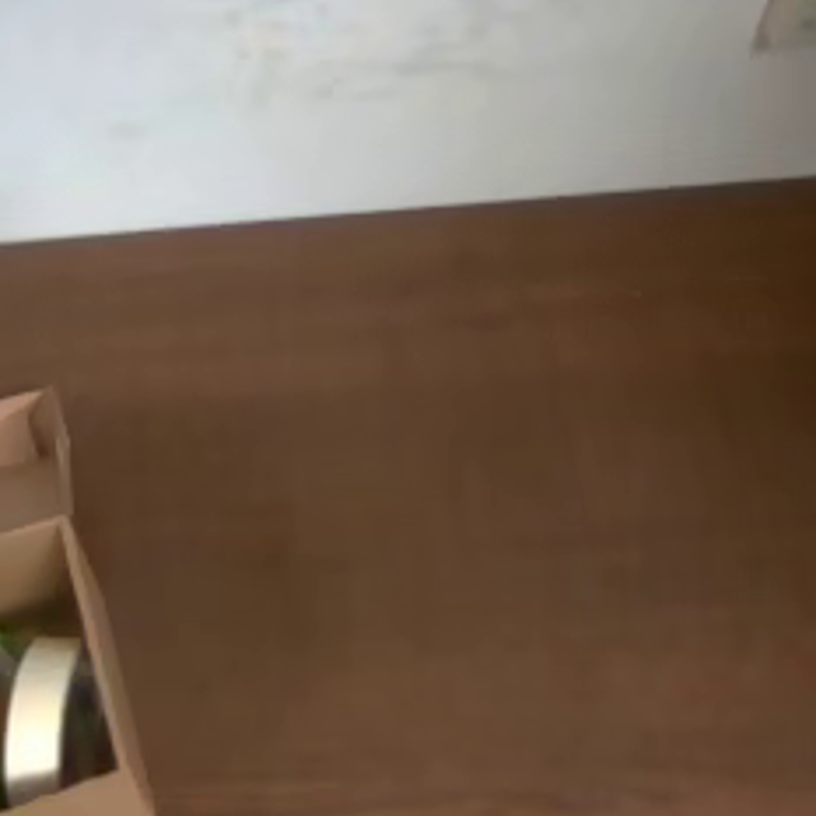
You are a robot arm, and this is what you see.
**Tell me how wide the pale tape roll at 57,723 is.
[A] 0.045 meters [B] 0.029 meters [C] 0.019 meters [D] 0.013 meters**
A

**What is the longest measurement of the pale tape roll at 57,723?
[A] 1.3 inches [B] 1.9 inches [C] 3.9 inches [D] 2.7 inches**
D

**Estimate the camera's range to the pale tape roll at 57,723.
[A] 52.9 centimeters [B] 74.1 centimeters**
A

